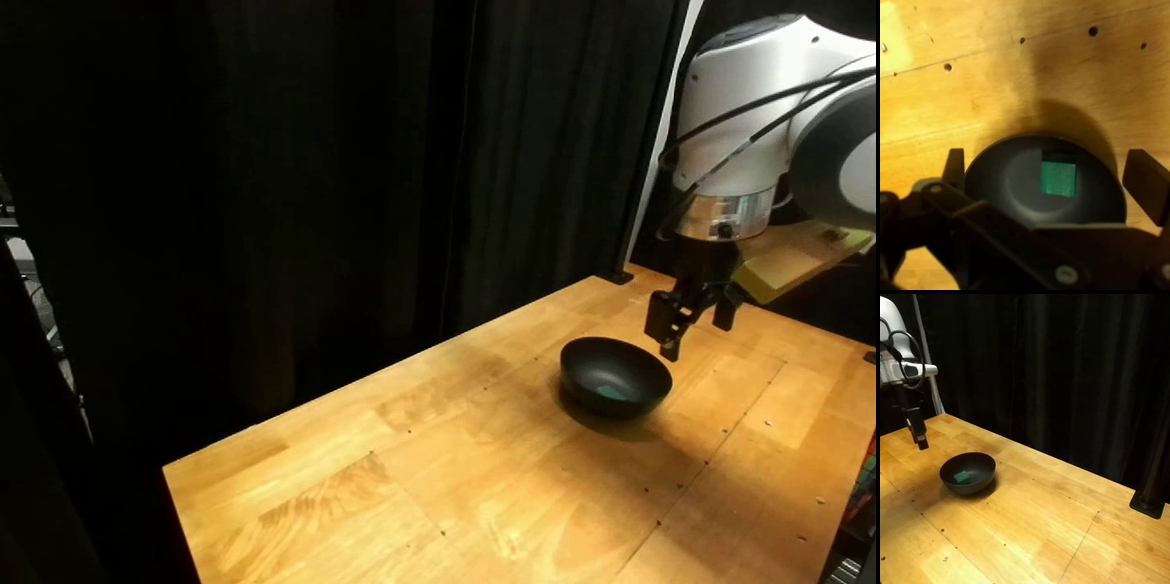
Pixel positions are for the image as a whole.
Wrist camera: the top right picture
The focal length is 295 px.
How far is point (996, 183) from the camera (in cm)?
37.4
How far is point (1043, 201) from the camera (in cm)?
37.7
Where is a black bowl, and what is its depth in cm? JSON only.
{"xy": [995, 177], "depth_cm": 37.2}
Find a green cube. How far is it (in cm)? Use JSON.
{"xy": [1058, 179], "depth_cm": 34.4}
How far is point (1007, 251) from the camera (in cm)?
7.6
